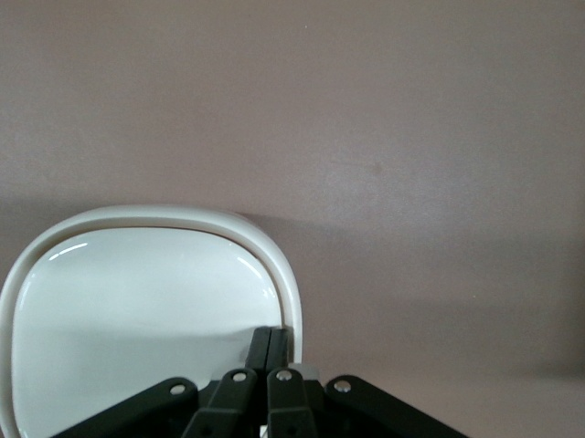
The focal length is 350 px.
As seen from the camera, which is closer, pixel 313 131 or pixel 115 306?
pixel 115 306

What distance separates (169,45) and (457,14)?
0.229m

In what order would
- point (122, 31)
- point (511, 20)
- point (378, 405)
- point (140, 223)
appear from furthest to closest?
point (511, 20) > point (122, 31) > point (140, 223) > point (378, 405)

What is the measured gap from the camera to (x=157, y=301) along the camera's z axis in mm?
151

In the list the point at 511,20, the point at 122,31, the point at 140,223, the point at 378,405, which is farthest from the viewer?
the point at 511,20

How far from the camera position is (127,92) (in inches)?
10.22

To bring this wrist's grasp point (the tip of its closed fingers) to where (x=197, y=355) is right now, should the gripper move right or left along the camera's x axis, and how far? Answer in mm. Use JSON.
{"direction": "left", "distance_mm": 34}

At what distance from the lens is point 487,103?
0.291 m

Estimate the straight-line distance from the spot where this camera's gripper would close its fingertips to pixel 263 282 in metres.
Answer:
0.026

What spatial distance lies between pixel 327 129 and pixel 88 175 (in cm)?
18.5

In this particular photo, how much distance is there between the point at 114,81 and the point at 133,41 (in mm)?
33

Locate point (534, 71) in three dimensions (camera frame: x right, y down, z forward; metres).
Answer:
(0.200, -0.125, 0.293)

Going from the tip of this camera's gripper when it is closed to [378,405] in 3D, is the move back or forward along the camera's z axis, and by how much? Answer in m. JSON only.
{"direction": "back", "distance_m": 0.062}

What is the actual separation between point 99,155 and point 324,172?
170 mm

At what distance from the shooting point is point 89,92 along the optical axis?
0.257 m

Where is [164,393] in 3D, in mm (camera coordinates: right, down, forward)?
(-37, 50, 99)

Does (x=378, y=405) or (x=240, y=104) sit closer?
(x=378, y=405)

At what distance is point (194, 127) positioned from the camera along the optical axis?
26.7 centimetres

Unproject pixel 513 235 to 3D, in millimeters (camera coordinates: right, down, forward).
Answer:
(188, 14, 303)

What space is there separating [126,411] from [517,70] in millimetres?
351

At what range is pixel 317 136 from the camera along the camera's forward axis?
0.278m

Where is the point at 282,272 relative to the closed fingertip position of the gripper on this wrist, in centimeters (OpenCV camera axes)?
(0.4, -3.0, 0.3)

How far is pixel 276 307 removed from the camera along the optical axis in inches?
6.08

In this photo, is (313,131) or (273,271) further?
(313,131)

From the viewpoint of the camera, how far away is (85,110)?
257mm

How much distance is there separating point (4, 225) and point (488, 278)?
1.272ft

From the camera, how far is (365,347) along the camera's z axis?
29.6cm
